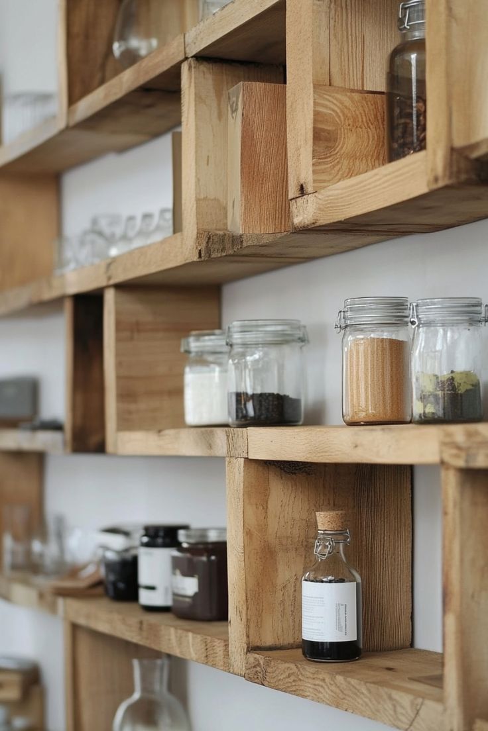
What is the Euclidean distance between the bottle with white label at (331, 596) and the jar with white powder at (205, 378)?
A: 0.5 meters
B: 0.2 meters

A

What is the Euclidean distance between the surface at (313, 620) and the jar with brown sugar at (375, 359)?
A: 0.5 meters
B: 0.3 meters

B

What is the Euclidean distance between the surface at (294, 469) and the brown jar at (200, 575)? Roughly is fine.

0.3 meters

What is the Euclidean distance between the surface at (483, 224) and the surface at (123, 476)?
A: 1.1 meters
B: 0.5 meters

A

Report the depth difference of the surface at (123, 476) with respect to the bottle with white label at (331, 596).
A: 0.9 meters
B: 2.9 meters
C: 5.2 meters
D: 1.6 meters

A

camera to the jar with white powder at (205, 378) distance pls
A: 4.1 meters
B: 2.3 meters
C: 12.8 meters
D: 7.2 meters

B

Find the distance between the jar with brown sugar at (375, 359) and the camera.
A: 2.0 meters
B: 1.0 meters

A

